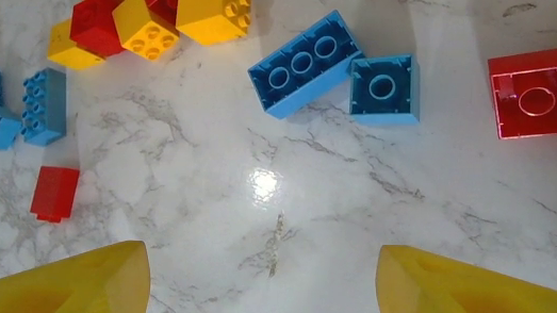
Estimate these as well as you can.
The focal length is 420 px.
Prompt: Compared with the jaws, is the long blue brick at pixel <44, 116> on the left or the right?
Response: left

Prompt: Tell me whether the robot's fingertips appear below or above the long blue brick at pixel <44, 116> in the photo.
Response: below

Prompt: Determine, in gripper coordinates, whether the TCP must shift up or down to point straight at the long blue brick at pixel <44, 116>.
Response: down

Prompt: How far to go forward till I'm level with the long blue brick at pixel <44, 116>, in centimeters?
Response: roughly 24.7 centimeters

